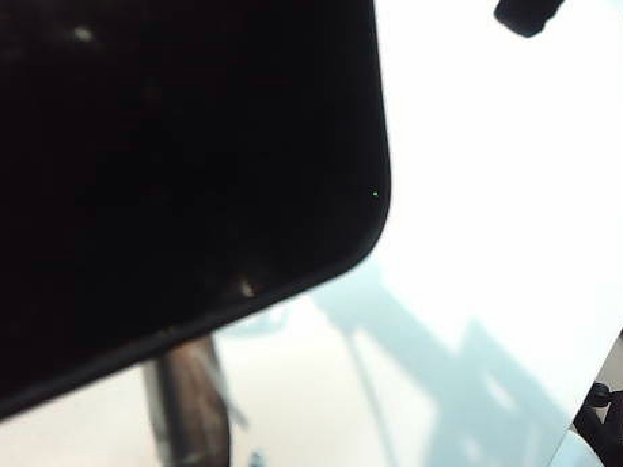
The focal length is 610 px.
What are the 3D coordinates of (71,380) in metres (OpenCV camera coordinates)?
(-0.025, 0.016, 0.064)

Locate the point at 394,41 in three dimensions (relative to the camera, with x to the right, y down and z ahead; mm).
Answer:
(61, -142, 458)

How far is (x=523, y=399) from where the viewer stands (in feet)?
1.225

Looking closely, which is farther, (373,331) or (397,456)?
(373,331)

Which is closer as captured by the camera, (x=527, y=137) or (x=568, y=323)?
(x=568, y=323)

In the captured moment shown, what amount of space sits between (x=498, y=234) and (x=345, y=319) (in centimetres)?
17.4

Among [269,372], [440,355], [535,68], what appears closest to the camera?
[269,372]

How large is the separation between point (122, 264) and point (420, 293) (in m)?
0.298

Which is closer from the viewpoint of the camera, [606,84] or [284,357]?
[284,357]

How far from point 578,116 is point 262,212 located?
0.611m

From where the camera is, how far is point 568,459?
1.242 ft

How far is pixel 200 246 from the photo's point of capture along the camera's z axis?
0.077 metres

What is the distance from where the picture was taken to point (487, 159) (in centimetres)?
47.0

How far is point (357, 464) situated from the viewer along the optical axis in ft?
0.909

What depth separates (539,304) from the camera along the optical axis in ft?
1.409

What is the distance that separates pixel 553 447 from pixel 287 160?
1.146 ft

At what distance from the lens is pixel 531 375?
38.8cm

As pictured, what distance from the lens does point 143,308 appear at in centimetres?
7.1

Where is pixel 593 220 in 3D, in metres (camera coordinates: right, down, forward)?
(0.239, -0.011, 0.539)

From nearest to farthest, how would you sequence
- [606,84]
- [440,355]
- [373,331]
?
[373,331]
[440,355]
[606,84]

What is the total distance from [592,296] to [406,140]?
0.651 feet

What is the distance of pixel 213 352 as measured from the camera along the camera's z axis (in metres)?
0.254

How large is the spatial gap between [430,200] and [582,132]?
0.947 ft
